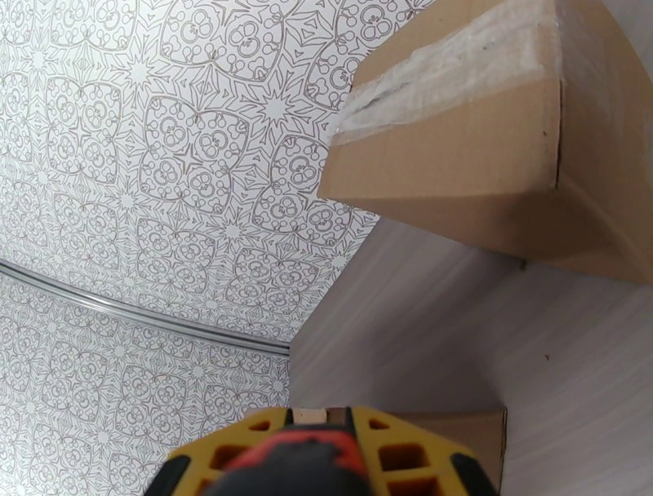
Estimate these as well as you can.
Is the point at (187, 294) less than 2000mm away from where the picture was taken?
yes

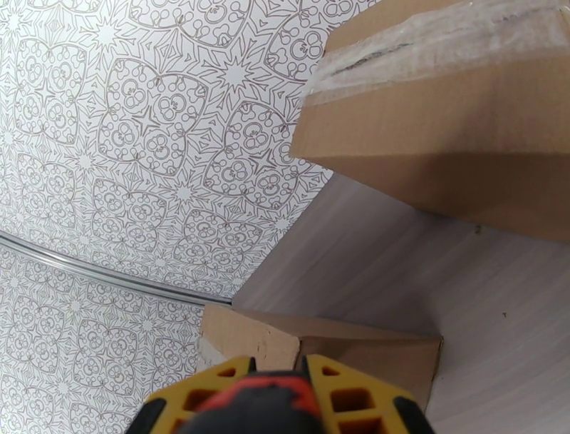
Is the point at (350, 392) less than 200mm away from where the picture was taken?
yes

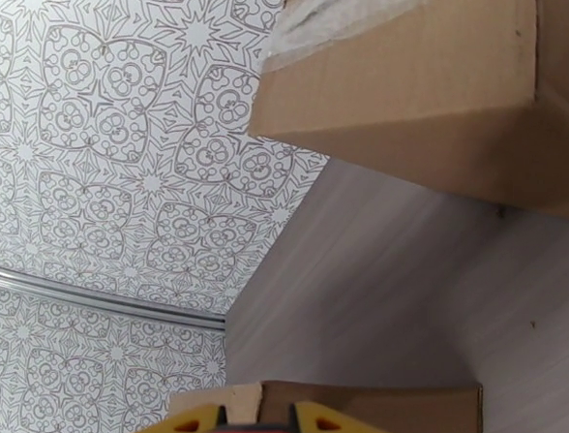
Is the point at (44, 323) less than 1000mm away from where the picture was taken?
yes

